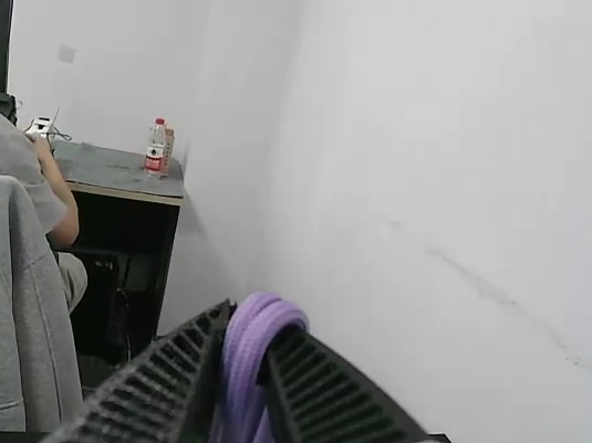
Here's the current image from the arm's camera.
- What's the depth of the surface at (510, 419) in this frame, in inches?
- 24.3 in.
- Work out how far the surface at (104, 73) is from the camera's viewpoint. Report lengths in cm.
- The camera is 197.4 cm from the surface at (104, 73).
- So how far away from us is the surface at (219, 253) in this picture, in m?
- 2.037 m, roughly.
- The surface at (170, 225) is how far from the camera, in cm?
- Roughly 198.2 cm from the viewpoint.
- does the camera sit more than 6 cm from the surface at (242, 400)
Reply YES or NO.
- YES.
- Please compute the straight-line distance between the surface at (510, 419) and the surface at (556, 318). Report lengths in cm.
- Best guess: 14.2 cm.
